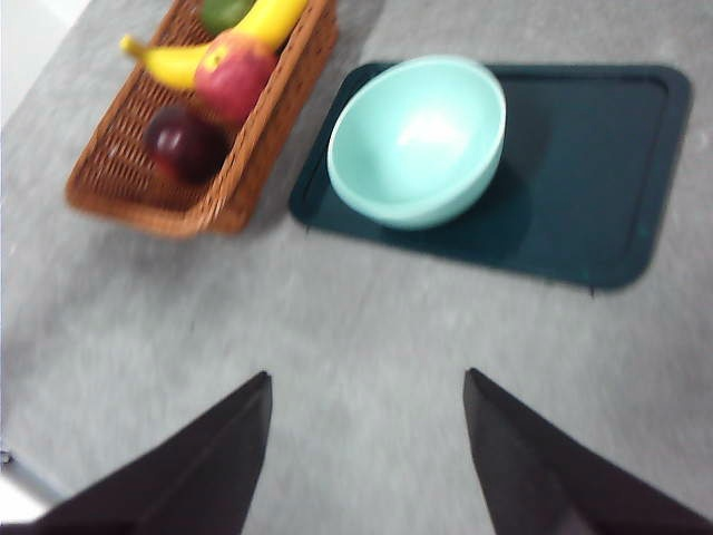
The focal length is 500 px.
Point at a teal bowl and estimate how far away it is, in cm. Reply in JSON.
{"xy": [414, 151], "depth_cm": 38.2}
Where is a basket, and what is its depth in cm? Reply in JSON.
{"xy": [113, 183], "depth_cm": 48.0}
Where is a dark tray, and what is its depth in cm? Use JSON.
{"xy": [570, 208], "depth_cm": 32.3}
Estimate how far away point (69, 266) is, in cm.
51.1
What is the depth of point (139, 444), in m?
0.386
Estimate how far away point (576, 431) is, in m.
0.274
